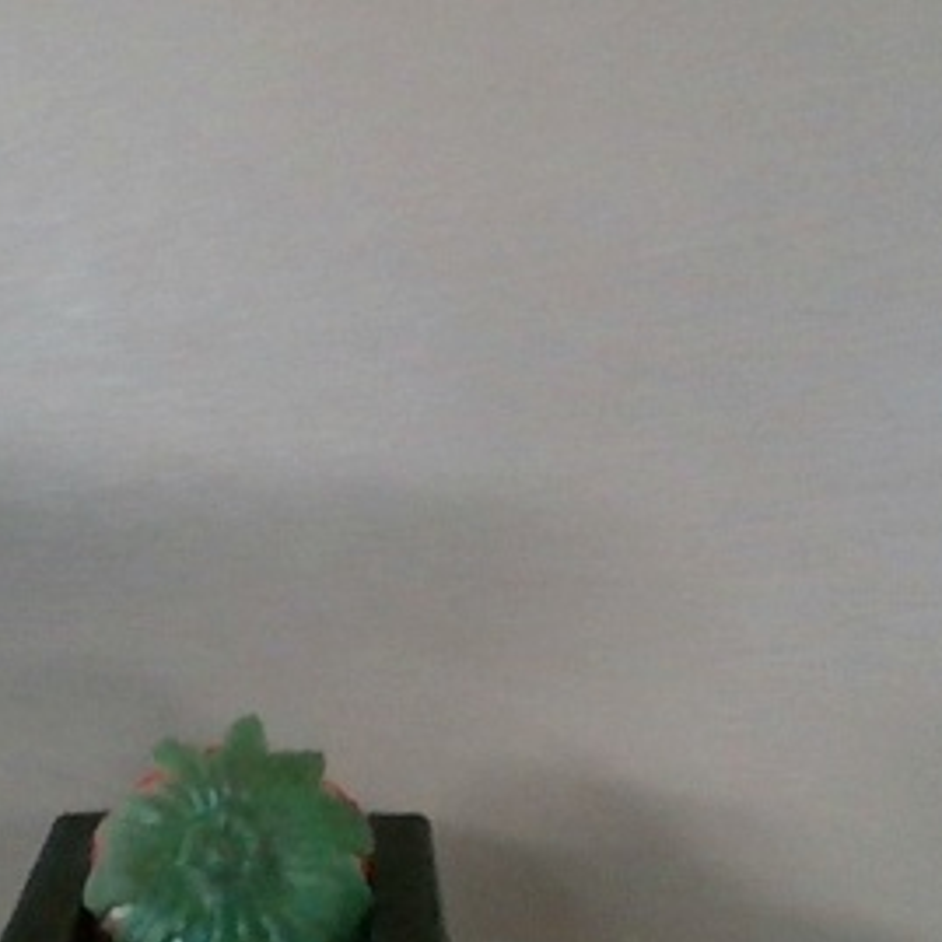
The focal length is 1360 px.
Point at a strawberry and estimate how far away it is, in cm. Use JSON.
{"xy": [225, 936], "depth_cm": 13.1}
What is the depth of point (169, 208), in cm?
22.2
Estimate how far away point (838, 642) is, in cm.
18.9
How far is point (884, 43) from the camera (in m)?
0.20
